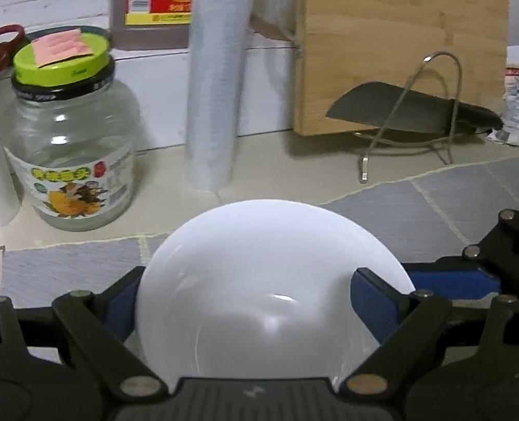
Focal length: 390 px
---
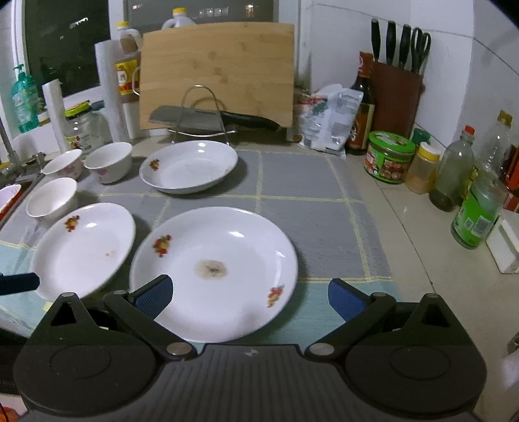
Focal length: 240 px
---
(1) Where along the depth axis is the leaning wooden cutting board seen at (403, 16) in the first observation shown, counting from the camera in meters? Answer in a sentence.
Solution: As far as I can tell, the leaning wooden cutting board seen at (403, 16) in the first observation shown is 0.347 m from the camera.
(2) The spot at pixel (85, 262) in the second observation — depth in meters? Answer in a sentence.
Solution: The estimated depth of the spot at pixel (85, 262) in the second observation from the camera is 0.282 m.
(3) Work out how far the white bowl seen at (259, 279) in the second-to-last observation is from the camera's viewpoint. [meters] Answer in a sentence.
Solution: The distance from the camera to the white bowl seen at (259, 279) in the second-to-last observation comes out to 0.174 m.
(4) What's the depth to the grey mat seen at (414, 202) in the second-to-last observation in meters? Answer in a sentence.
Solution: The grey mat seen at (414, 202) in the second-to-last observation appears at a camera distance of 0.393 m.
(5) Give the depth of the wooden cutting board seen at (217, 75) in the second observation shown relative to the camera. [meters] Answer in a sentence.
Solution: The depth of the wooden cutting board seen at (217, 75) in the second observation shown is 0.462 m.
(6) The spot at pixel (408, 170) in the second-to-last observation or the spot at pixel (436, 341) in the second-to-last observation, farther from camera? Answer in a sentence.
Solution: Between the spot at pixel (408, 170) in the second-to-last observation and the spot at pixel (436, 341) in the second-to-last observation, the more distant from the lens is the spot at pixel (408, 170) in the second-to-last observation.
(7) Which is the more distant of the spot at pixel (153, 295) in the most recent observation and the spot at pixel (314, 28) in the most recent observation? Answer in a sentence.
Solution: Measured from the camera, the farther of the spot at pixel (153, 295) in the most recent observation and the spot at pixel (314, 28) in the most recent observation is the spot at pixel (314, 28) in the most recent observation.
